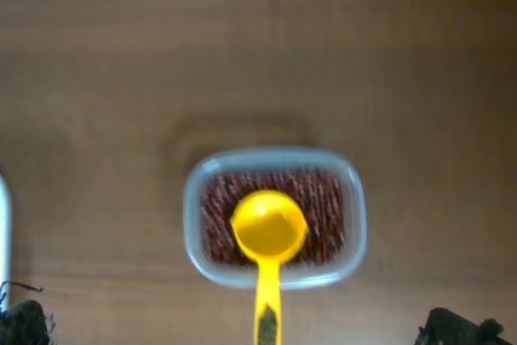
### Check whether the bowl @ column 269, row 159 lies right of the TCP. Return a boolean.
true

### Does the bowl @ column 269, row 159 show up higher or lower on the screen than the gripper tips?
higher

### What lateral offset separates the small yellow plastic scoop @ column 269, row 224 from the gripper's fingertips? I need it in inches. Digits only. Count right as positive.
1.1

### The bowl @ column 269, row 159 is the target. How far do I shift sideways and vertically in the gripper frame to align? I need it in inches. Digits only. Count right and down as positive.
(1.1, 2.4)

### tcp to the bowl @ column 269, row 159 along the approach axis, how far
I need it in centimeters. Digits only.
26.6

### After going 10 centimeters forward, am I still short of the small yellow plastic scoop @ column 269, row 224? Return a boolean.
true

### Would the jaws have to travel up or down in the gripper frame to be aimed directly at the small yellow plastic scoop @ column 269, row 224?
down

